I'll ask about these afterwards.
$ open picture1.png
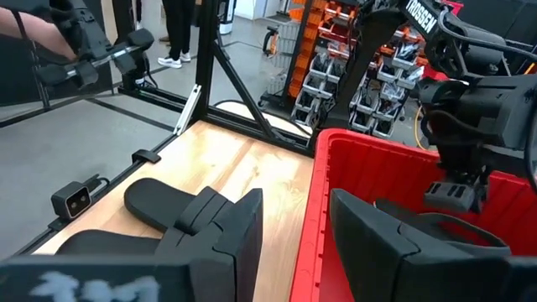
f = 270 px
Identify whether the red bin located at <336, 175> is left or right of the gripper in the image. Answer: right
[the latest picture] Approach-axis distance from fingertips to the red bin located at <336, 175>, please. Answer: 0.371 m
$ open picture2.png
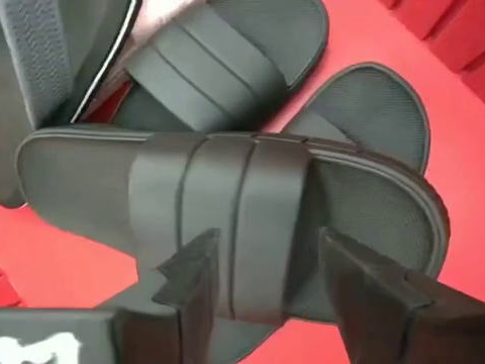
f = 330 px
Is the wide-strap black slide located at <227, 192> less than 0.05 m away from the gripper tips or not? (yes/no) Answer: yes
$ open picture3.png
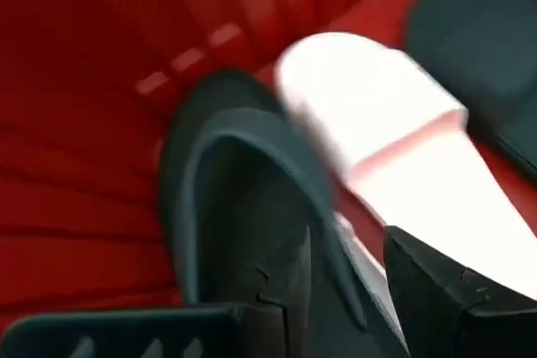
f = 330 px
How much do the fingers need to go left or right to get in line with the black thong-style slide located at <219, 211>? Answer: left 0.067 m
